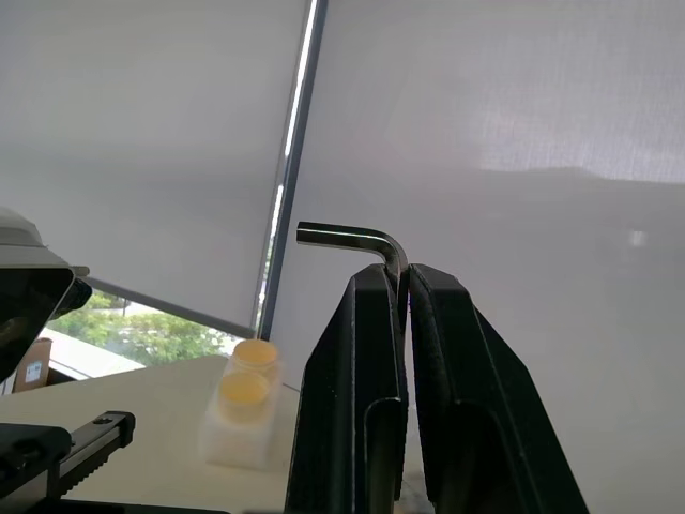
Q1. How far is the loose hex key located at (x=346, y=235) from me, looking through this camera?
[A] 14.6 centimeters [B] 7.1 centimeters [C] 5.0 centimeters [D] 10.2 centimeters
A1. [D] 10.2 centimeters

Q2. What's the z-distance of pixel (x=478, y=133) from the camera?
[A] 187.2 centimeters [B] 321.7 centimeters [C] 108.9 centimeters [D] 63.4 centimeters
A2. [D] 63.4 centimeters

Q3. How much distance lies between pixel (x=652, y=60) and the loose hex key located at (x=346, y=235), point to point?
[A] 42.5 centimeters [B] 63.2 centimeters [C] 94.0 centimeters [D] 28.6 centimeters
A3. [B] 63.2 centimeters

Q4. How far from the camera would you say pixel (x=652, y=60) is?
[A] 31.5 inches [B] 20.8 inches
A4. [B] 20.8 inches

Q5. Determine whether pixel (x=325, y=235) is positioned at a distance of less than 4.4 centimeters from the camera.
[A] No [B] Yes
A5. [A] No

